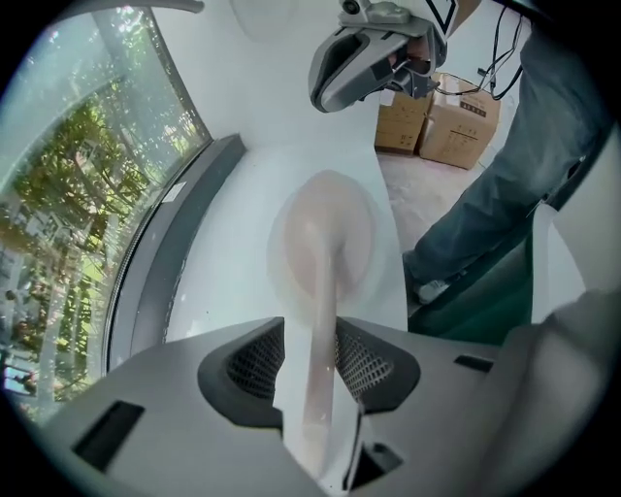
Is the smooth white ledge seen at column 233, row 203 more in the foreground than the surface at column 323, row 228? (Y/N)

N

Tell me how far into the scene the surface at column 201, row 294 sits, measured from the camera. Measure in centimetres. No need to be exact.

15 centimetres

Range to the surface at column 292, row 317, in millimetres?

133 millimetres

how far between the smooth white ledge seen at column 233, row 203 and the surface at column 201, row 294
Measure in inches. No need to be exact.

6 inches

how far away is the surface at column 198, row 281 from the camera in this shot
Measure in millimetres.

159 millimetres

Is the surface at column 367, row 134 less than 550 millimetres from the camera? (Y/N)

Y

